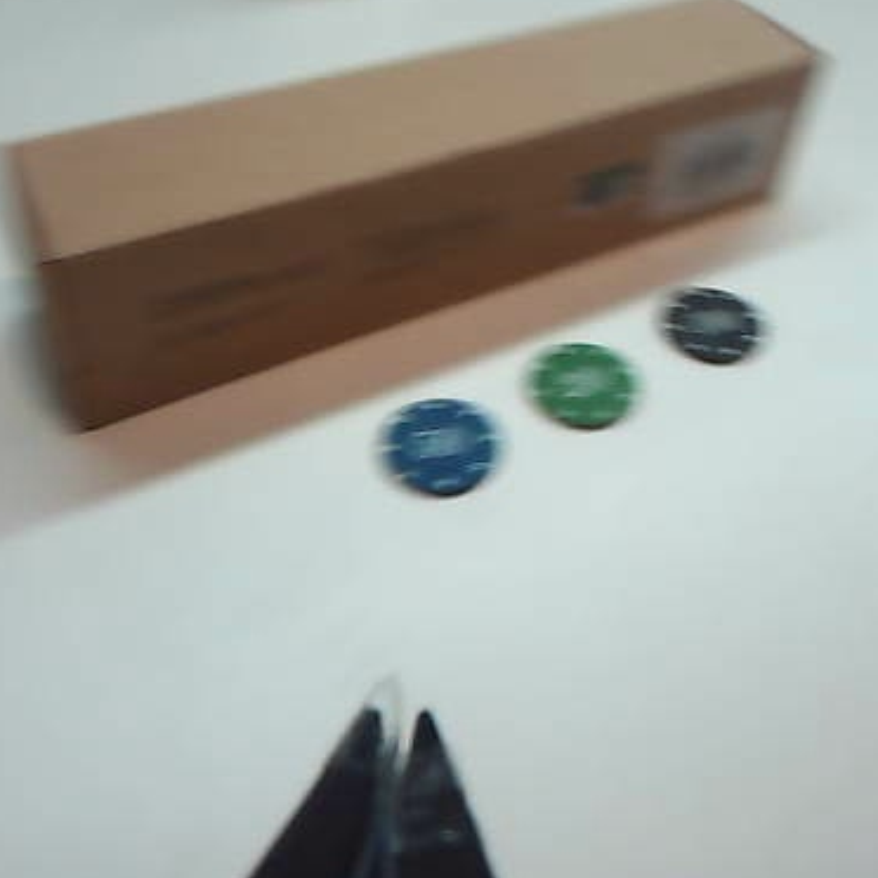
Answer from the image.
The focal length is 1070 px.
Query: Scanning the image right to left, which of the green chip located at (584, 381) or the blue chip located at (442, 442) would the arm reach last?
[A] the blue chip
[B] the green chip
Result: A
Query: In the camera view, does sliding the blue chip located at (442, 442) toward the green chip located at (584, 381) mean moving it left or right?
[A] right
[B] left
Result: A
